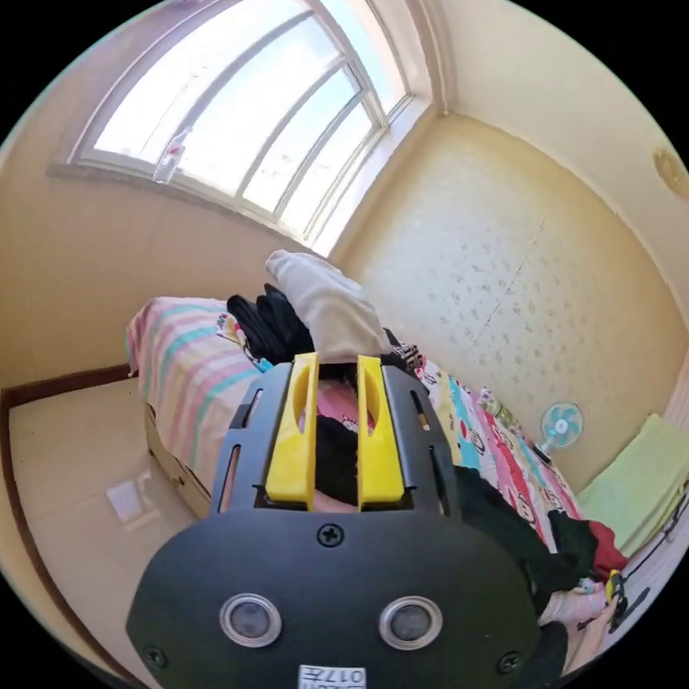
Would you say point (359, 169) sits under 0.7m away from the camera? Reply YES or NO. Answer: NO
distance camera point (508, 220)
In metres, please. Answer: around 1.52m
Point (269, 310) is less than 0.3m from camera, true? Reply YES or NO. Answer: NO
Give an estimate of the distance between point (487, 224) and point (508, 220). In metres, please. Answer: around 0.21m
